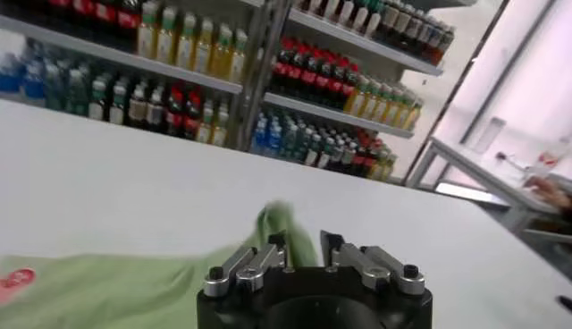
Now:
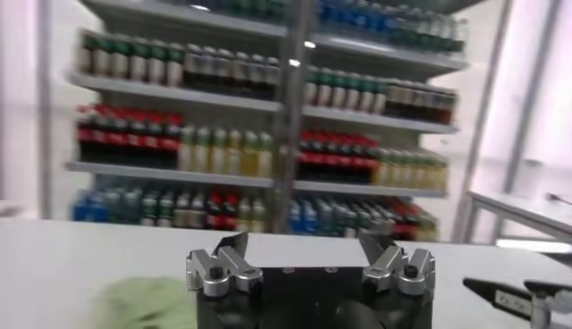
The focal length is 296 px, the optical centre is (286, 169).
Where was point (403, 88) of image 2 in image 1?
[402, 13]
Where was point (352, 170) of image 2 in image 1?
[327, 92]
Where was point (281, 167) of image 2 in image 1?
[252, 74]
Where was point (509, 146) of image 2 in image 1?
[481, 99]
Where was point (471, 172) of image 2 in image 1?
[441, 118]
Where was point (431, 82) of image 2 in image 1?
[432, 13]
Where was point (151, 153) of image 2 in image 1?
[103, 26]
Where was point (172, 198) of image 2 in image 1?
[128, 87]
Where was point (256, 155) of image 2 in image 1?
[228, 54]
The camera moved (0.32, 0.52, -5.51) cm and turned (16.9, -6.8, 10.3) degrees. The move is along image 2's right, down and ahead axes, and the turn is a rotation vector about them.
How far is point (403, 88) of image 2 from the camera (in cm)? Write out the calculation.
In image 1: (402, 13)
Lens distortion: small
Without the rotation = (402, 13) rotated by (-16.9, 6.8, -10.3) degrees = (408, 88)
Parallax in x = 408 - 403 = 5 px, too small to triangulate
Depth by eye: about 152.0 cm
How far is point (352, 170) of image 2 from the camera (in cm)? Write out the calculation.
In image 1: (327, 92)
Lens distortion: small
Without the rotation = (327, 92) rotated by (-16.9, 6.8, -10.3) degrees = (355, 171)
Parallax in x = 355 - 352 = 3 px, too small to triangulate
Depth by eye: about 152.4 cm
